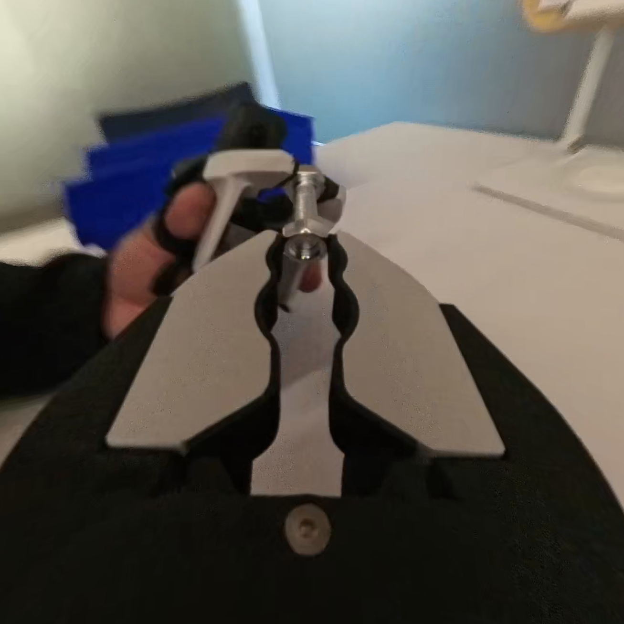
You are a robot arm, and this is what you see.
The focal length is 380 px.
Operator: If I'm looking through this camera, how far away is the point at 424,481 (centimeters)? Just the number.
Robot: 6.2
Operator: Report the depth difference of the point at 72,41 with respect to the point at 539,43. Answer in centimeters. Just the number.
Robot: 51.4
Operator: Quick one: depth of the point at 566,294 (centimeters)? Just the number.
Robot: 26.9
Operator: How far apart are the point at 539,43 and the point at 424,481 in real space, point to point (centimeters)? Just the number.
Robot: 63.3
Operator: Does the point at 464,229 lie farther from the camera than the point at 50,100?
Robot: No.
Operator: Give the depth of the point at 447,193 relative to the camera. Answer in centimeters. Just the number.
Robot: 43.2
